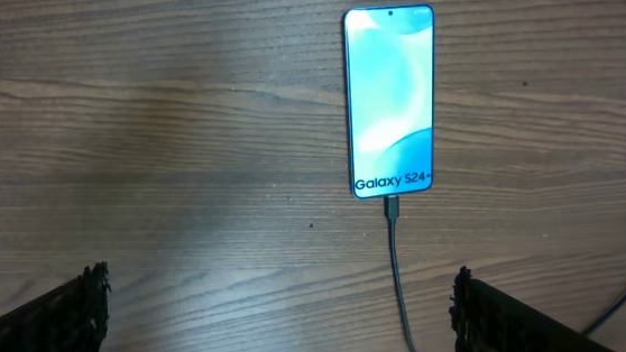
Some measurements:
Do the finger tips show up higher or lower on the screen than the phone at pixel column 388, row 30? lower
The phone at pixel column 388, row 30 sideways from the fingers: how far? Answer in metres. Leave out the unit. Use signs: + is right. 0.084
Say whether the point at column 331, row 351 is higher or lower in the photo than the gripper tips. lower
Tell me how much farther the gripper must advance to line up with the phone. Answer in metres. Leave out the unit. 0.238
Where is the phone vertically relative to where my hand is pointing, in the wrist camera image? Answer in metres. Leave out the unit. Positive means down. -0.041
